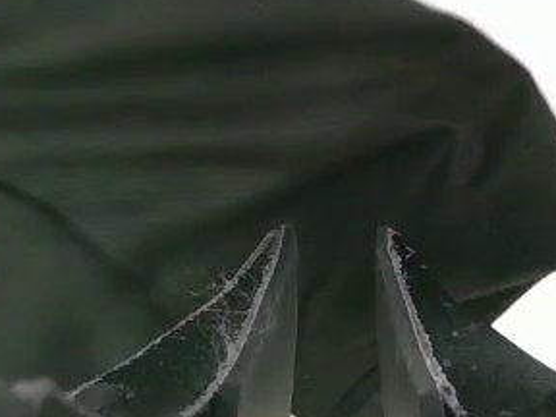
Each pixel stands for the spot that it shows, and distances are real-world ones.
Prompt: Could you work out the distance between the point at (82, 122) and the point at (155, 319)? Round it.
Response: 5 centimeters.

Prompt: How far does the camera sit from the point at (82, 122)? Round it.
Response: 15 centimeters.

Prompt: In this picture, how far from the camera is the point at (493, 145)? Round it.
Response: 16 centimeters.

Prompt: Tell me the distance between the camera and the point at (487, 292). Round it.
Response: 17 centimeters.

Prompt: From this vantage point, how far off is the point at (155, 319)? Round it.
Response: 17 centimeters.

